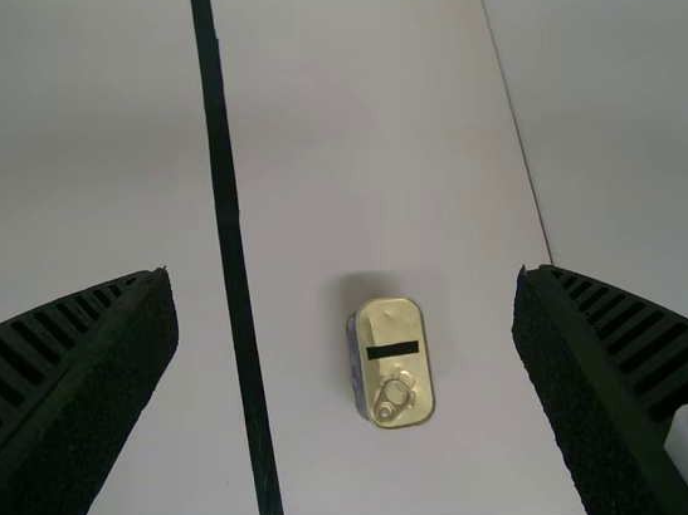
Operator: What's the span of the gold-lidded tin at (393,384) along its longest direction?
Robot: About 9.9 centimeters
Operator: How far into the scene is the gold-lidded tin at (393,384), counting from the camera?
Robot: About 38.4 centimeters
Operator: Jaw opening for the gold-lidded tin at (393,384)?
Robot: About 6.1 centimeters
